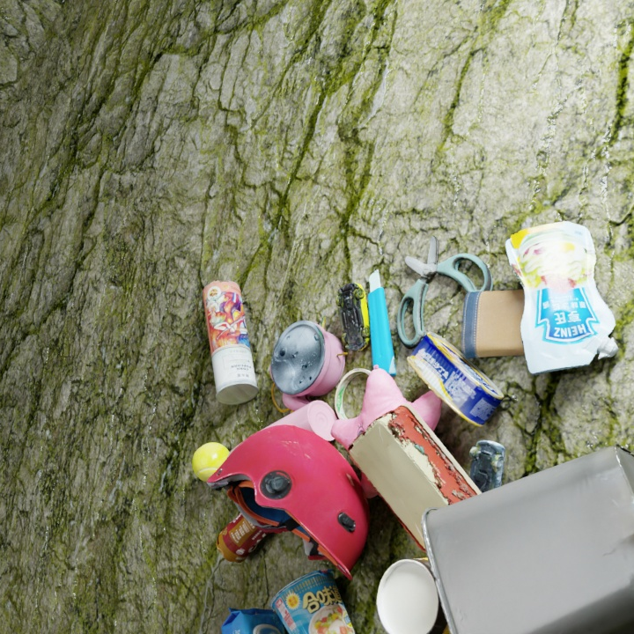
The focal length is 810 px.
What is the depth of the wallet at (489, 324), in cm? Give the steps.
Edge pixels: (492, 290), (492, 356)
Real size ≈ 8.6 cm
Size in the image = 356 − 290 = 66 px
Distance from the camera = focal length × real size ÷ size in the image = 810 × 8.6 ÷ 66 = 105.5 cm
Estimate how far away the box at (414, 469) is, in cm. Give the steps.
Edge pixels: (348, 448), (426, 546)
Real size ≈ 15.3 cm
Size in the image = √((426 − 348)² + (546 − 448)²) = 125 px
Distance from the camera = focal length × real size ÷ size in the image = 810 × 15.3 ÷ 125 = 99.1 cm
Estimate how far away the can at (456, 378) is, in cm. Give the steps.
Edge pixels: (417, 344), (493, 412)
Real size ≈ 13.3 cm
Size in the image = √((493 − 417)² + (412 − 344)²) = 102 px
Distance from the camera = focal length × real size ÷ size in the image = 810 × 13.3 ÷ 102 = 105.6 cm
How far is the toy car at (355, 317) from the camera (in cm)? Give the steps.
Edge pixels: (350, 283), (358, 350)
Real size ≈ 10.4 cm
Size in the image = √((358 − 350)² + (350 − 283)²) = 67 px
Distance from the camera = focal length × real size ÷ size in the image = 810 × 10.4 ÷ 67 = 125.7 cm
